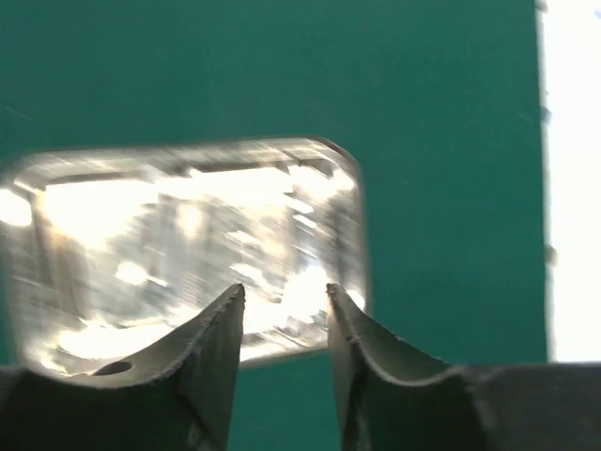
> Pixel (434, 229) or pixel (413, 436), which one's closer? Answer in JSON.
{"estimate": "pixel (413, 436)"}
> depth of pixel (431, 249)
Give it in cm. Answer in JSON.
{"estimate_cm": 32.0}
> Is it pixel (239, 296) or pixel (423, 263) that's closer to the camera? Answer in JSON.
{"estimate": "pixel (239, 296)"}
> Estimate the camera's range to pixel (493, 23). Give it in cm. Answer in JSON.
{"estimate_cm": 32.1}
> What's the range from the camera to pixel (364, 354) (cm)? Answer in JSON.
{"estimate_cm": 7.8}
